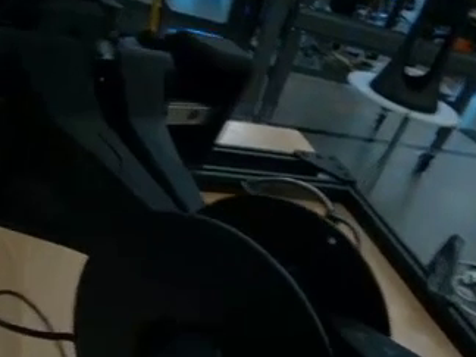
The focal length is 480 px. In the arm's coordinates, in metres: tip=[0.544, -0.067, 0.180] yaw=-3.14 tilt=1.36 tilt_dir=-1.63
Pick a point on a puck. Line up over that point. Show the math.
Puck: at (197, 271)
Going straight down, the gripper lands: below the image
Offset right in the image ≈ -0.021 m
Offset up in the image ≈ -0.005 m, after correcting for the viewing angle (in raw pixels, the point is above the landing spot)
Image right, in the arm's axes = (cos(yaw), sin(yaw)) = (cos(-3.14), sin(-3.14)) = (-1.000, -0.002)
Image up, in the arm's axes = (-sin(yaw), cos(yaw)) = (0.002, -1.000)
Move = offset right · image right + offset up · image up = -0.021 · (-1.000, -0.002) + (-0.005) · (0.002, -1.000) = (0.021, 0.005) m
Target = tip + move = (0.544, -0.067) + (0.021, 0.005) = (0.565, -0.062) m
Length of the move = √(0.021² + 0.005²) = 0.022 m
Lined up before the move (within 0.02 m)? 0.022 ≥ 0.02, so no
